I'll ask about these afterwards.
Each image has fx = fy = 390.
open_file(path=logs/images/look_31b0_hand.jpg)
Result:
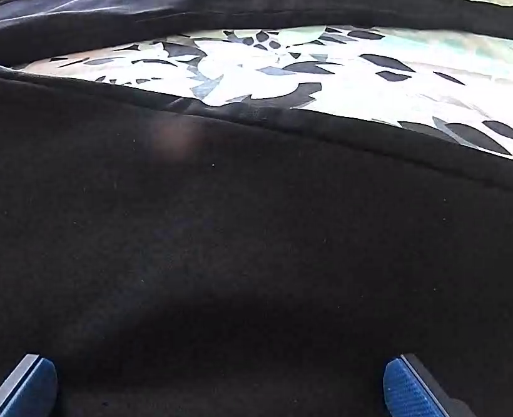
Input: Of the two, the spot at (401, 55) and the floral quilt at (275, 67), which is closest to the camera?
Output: the floral quilt at (275, 67)
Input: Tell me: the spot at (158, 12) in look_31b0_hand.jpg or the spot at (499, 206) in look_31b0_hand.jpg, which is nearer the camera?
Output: the spot at (499, 206) in look_31b0_hand.jpg
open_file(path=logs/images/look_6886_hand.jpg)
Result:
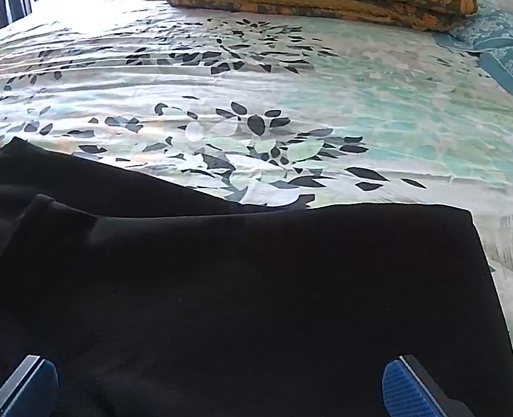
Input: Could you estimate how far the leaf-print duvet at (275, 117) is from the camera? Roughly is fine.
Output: roughly 43 cm
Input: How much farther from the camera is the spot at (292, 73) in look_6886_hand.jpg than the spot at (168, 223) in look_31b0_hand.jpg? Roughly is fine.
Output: 48 cm
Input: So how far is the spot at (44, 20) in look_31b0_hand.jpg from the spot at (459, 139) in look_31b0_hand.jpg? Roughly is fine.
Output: roughly 29 cm
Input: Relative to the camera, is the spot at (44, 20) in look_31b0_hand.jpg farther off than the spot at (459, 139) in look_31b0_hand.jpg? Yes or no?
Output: yes
